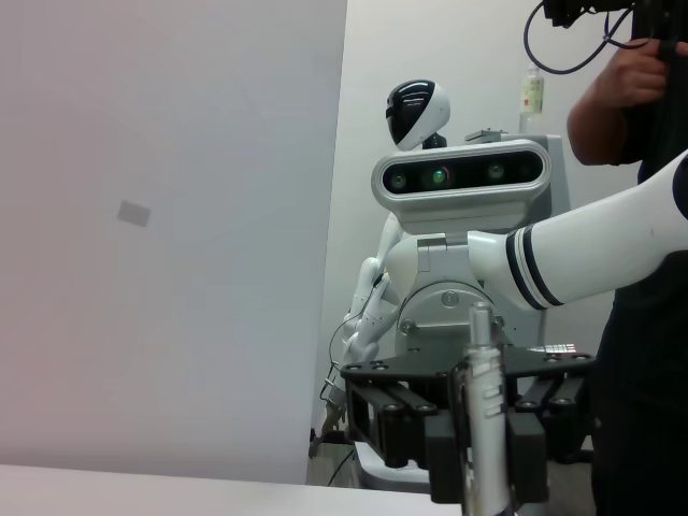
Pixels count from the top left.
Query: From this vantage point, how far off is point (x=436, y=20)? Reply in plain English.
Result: The camera is 2.335 metres from point (x=436, y=20).
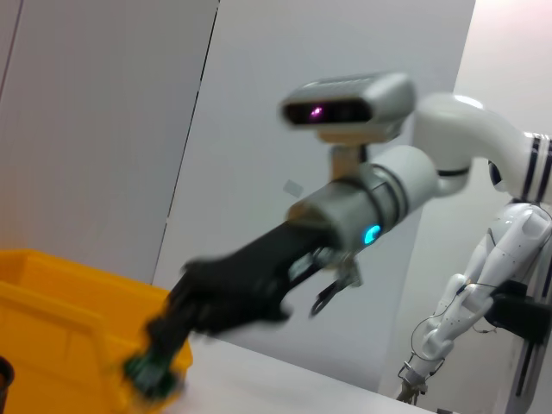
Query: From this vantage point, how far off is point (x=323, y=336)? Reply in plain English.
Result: The camera is 0.821 metres from point (x=323, y=336).
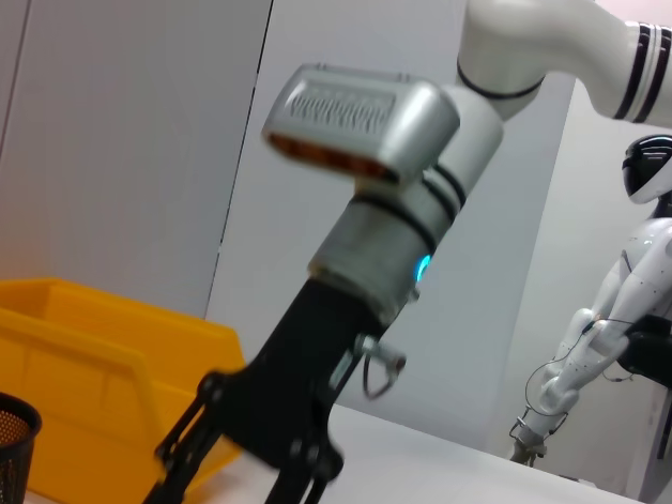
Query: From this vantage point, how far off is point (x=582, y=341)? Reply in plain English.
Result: The camera is 1.802 metres from point (x=582, y=341).
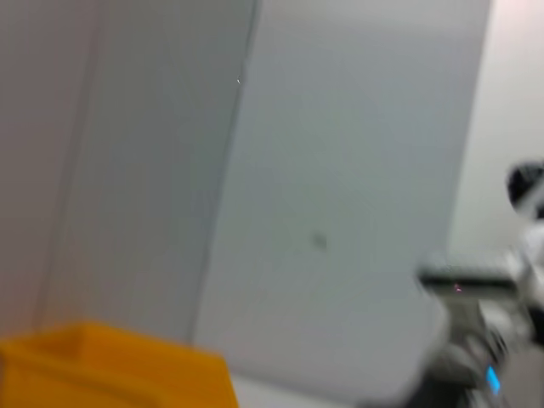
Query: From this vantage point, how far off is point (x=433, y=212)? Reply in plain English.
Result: The camera is 0.837 metres from point (x=433, y=212).
